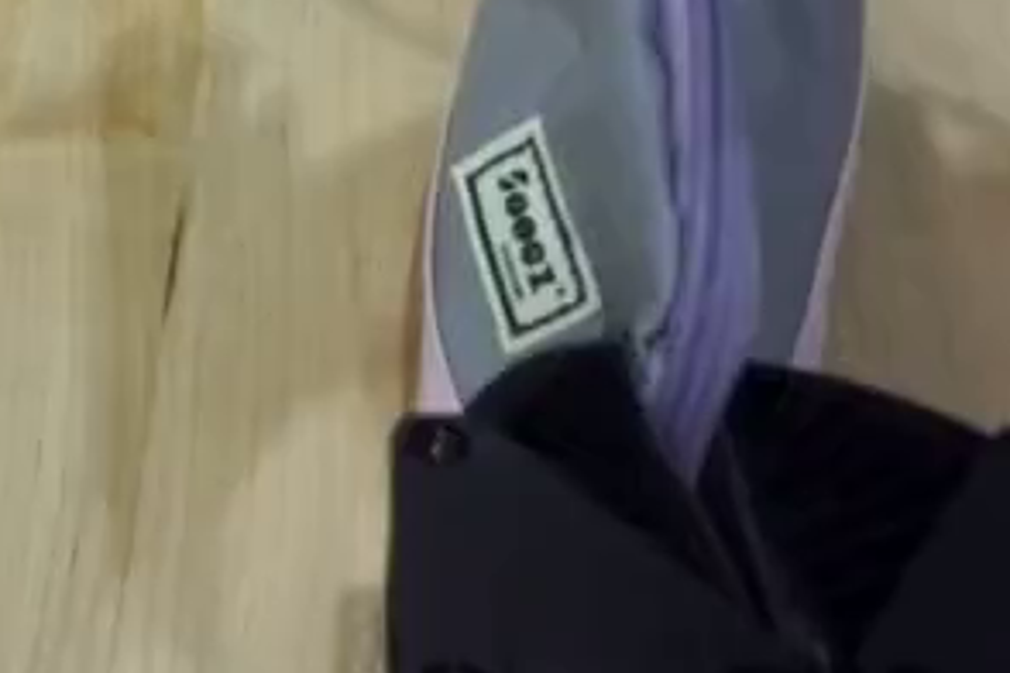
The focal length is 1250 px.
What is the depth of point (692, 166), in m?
0.187
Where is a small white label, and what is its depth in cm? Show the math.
Location: (523, 231)
Edges: (475, 251), (570, 220)
Size in pixels = √((570 - 475)² + (251 - 220)²) = 100 px
Physical size ≈ 1.7 cm
Depth = focal length × physical size / size in pixels = 1250 × 1.7 / 100 = 21.2 cm
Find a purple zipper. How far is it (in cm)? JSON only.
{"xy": [699, 362], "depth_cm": 18.2}
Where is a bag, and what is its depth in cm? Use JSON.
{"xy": [637, 197], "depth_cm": 19.1}
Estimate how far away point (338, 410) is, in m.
0.268
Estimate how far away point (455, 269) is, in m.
0.213
